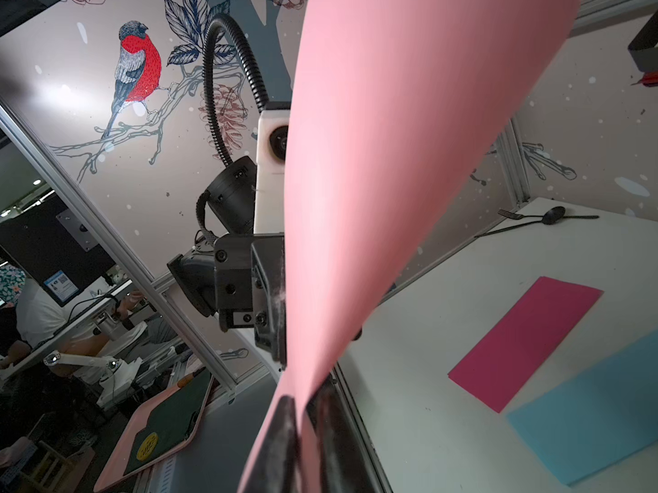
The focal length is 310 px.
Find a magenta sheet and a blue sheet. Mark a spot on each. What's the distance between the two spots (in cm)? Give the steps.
Magenta sheet: at (525, 341), depth ~ 56.6 cm
Blue sheet: at (629, 399), depth ~ 42.6 cm
Gap across the image ~ 5.4 cm
Depth gap = 56.6 - 42.6 = 14.0 cm
Total distance = sqrt(gap across the image**2 + depth gap**2) = sqrt(5.4**2 + 14.0**2) = 15.0 cm
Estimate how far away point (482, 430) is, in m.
0.490
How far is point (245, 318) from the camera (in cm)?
22.5
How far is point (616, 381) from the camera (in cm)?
44.9
